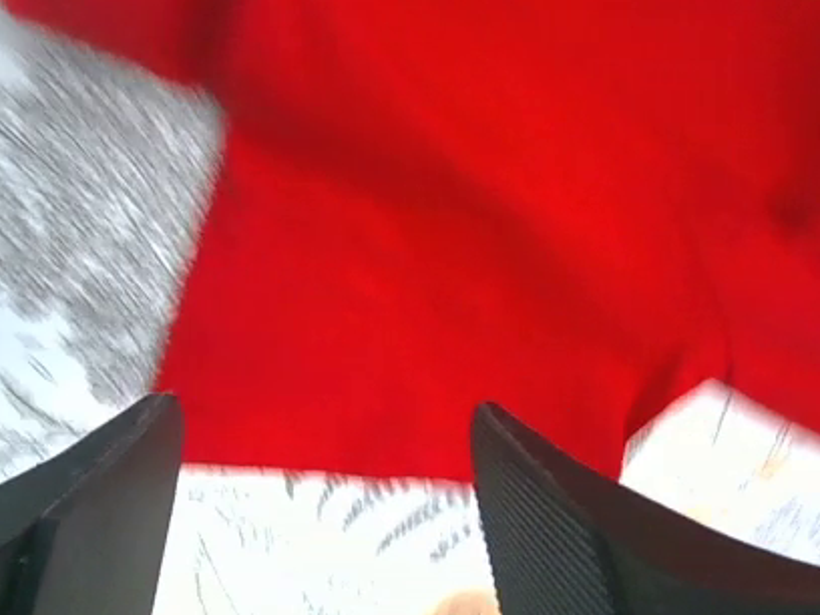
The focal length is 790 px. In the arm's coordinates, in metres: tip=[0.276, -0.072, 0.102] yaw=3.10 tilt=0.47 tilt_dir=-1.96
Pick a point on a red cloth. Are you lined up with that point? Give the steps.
Red cloth: pixel (607, 119)
Spot straight below the gripper: (270, 257)
Offset right in the image ≈ 0.095 m
Offset up in the image ≈ 0.039 m
Image right, in the arm's axes = (cos(yaw), sin(yaw)) = (cos(3.10), sin(3.10)) = (-0.999, 0.042)
Image up, in the arm's axes = (-sin(yaw), cos(yaw)) = (-0.042, -0.999)
Move = offset right × image right + offset up × image up = 0.095 × (-0.999, 0.042) + 0.039 × (-0.042, -0.999) = (-0.097, -0.035) m
Goal = tip + move = (0.276, -0.072) + (-0.097, -0.035) = (0.179, -0.107) m
Distance to move = √((-0.097)² + (-0.035)²) = 0.103 m
Lined up (within 0.02 m)? 0.103 ≥ 0.02, so no
